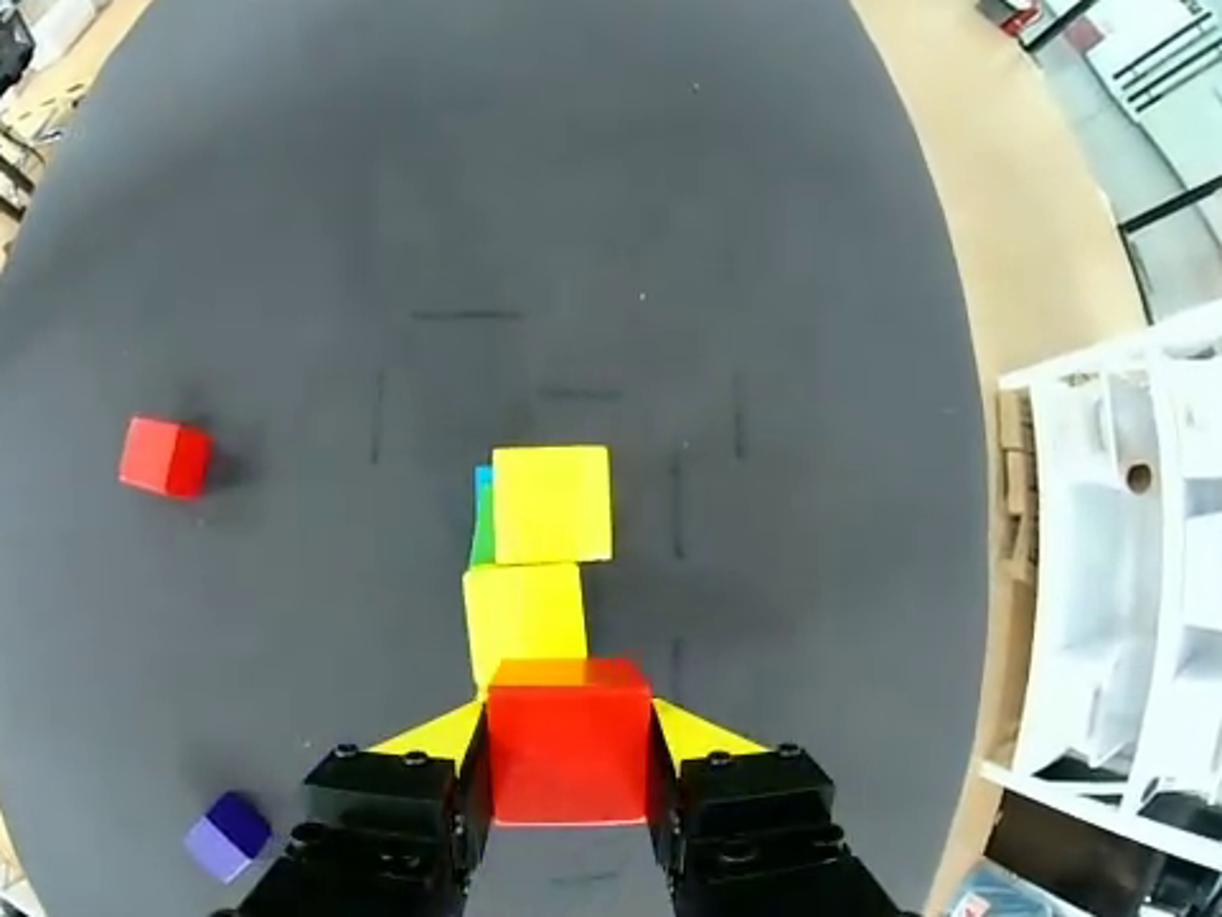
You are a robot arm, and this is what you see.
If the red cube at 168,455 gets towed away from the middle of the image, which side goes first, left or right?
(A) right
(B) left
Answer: B
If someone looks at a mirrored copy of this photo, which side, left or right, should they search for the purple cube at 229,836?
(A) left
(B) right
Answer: B
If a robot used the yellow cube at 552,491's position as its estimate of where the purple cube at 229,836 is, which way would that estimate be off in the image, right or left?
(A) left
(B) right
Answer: B
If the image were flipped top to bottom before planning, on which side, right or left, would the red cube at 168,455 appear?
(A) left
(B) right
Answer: A
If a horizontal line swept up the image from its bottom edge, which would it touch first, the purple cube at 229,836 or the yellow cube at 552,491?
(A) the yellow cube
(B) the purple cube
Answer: B
